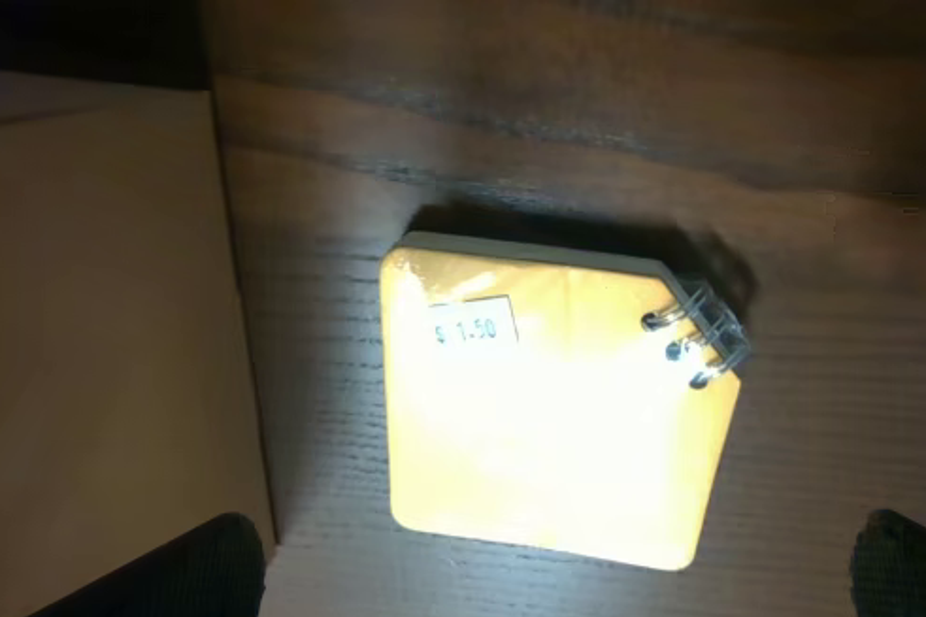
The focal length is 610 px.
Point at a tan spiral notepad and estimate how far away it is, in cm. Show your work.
Pixel: (562, 385)
Edges: (386, 372), (727, 426)
Size in the image = sqrt((727 - 386)^2 + (426 - 372)^2) = 345 px
Physical size ≈ 7.9 cm
Distance from the camera = focal length * physical size / size in the image = 610 * 7.9 / 345 = 14.0 cm
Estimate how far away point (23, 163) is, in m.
0.086
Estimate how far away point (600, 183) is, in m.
0.130
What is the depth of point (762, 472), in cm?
16.0
